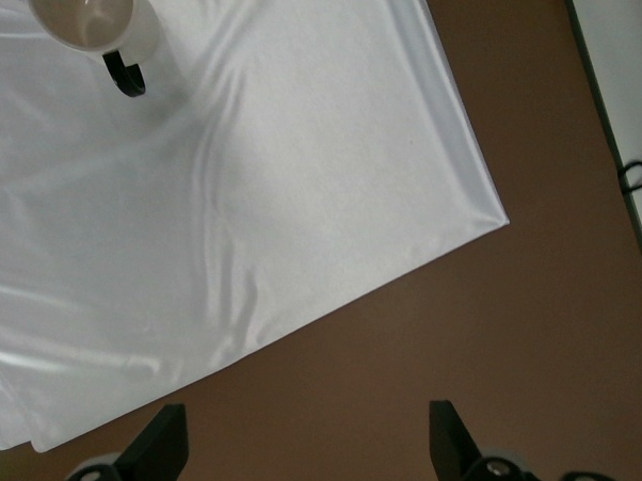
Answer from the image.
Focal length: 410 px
Q: Homework: in the wrist camera image, how far above or below the gripper axis is the cloth at pixel (228, 213) (m)?
A: 0.073 m up.
Q: How far ahead along the tool axis is the cloth at pixel (228, 213) from the TCP (m)?
A: 0.350 m.
Q: How far across, left or right, is the cloth at pixel (228, 213) from the jaws (m)?
A: 0.117 m left.
